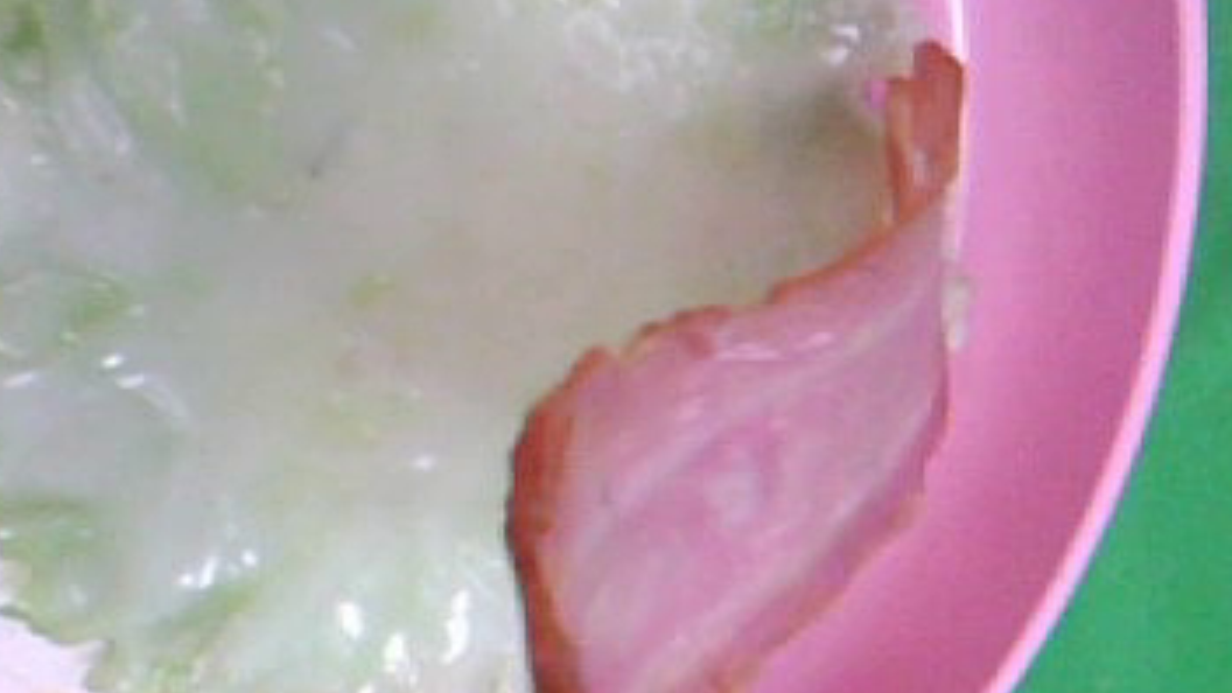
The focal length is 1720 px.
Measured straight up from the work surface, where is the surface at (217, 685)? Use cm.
approximately 2.5 cm
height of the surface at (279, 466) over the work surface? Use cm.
approximately 2.6 cm
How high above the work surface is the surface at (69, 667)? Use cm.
approximately 2.2 cm
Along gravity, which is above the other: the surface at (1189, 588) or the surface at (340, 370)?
the surface at (340, 370)
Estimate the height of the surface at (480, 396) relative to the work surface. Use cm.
approximately 2.6 cm
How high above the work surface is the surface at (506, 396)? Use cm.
approximately 2.6 cm
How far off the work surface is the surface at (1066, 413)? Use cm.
approximately 2.5 cm
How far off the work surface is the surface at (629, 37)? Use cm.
approximately 2.6 cm
